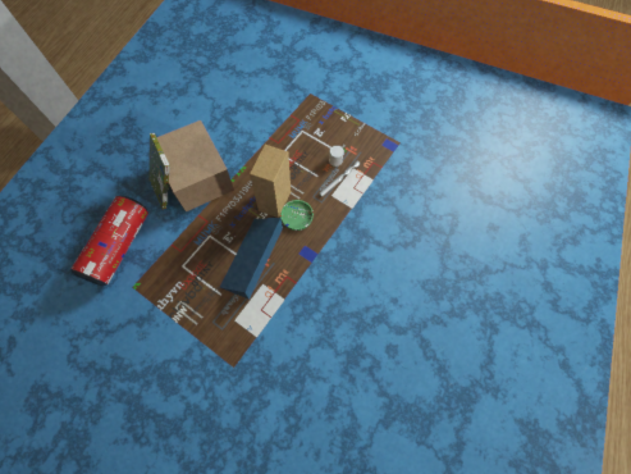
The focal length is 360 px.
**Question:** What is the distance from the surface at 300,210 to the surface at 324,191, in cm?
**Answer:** 5.3

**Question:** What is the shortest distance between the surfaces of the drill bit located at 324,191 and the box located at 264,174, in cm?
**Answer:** 4.8

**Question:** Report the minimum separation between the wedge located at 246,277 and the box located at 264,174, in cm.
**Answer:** 1.5

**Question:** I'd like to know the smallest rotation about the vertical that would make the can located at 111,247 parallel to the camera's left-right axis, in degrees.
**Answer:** 72

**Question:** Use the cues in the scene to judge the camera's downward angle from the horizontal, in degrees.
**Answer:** 67

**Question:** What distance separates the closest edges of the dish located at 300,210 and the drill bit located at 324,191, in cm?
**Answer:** 2.7

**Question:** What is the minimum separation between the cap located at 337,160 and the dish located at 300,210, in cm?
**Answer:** 9.1

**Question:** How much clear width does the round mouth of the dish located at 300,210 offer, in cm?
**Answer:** 5.0

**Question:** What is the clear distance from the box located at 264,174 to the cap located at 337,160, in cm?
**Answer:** 9.0

